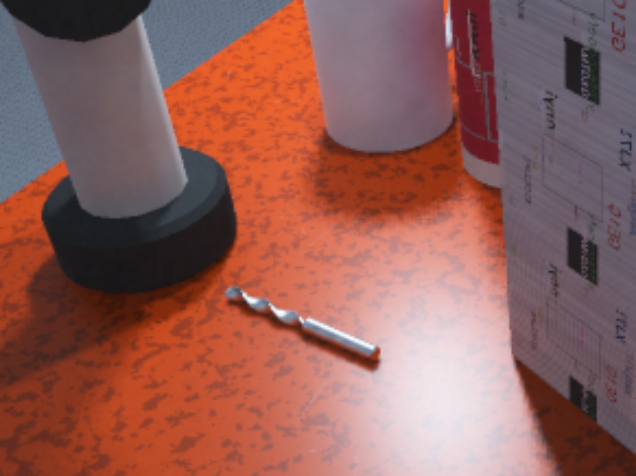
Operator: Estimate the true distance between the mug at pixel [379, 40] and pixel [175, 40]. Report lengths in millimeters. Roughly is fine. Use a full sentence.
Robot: The Euclidean distance from the mug at pixel [379, 40] to pixel [175, 40] measures 1811 mm.
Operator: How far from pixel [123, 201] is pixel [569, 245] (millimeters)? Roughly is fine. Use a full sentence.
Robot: Pixel [569, 245] and pixel [123, 201] are 235 mm apart.
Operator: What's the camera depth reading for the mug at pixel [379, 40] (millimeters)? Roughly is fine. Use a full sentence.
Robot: In this image, the depth of the mug at pixel [379, 40] is roughly 567 mm.
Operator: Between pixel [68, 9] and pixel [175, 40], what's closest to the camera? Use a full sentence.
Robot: Of pixel [68, 9] and pixel [175, 40], the one in front from the camera's view is pixel [68, 9].
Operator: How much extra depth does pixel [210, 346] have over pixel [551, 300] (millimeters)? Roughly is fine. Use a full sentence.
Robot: The extra depth of pixel [210, 346] over pixel [551, 300] is 90 mm.
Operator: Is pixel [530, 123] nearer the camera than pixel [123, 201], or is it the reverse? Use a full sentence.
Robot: Of pixel [530, 123] and pixel [123, 201], the camera is closer to pixel [530, 123].
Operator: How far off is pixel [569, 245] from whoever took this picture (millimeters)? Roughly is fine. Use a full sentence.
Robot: Pixel [569, 245] is at a depth of 375 mm.
